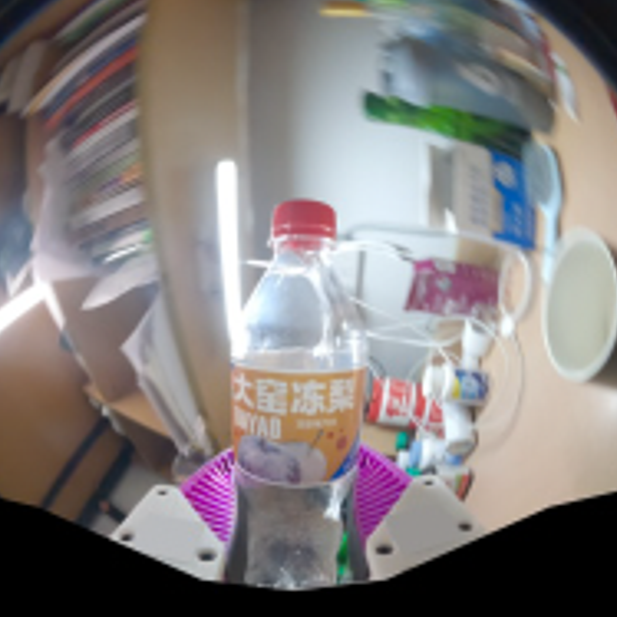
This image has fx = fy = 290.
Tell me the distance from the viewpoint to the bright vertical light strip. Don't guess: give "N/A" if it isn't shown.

From where the picture was taken, the bright vertical light strip is about 36.2 cm away.

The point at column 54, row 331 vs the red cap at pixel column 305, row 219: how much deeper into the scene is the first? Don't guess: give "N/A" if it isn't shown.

Along the optical axis, the point at column 54, row 331 is offset behind the red cap at pixel column 305, row 219 by 46.2 cm.

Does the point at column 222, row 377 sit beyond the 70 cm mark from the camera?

No.

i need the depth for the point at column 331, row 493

Seen from the camera, the point at column 331, row 493 lies at a depth of 8.9 cm.

